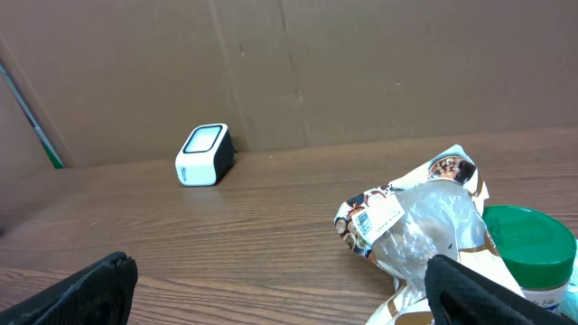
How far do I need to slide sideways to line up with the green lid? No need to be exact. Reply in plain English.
7 inches right, roughly.

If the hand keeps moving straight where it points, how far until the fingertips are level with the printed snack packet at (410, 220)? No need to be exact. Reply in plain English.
Estimated 5 inches.

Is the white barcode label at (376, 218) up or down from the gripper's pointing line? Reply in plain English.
For pointing at the white barcode label at (376, 218), the required vertical shift in gripper coordinates is down.

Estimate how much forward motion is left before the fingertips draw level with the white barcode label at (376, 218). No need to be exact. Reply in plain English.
Around 6 inches forward.

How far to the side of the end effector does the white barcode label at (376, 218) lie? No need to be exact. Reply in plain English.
3 inches right.

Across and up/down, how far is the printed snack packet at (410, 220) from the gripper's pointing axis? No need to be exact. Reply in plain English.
To center the printed snack packet at (410, 220) on the tool axis, the gripper moves 4 inches right and 3 inches down.

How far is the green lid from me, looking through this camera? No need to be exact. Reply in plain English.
About 8 inches.

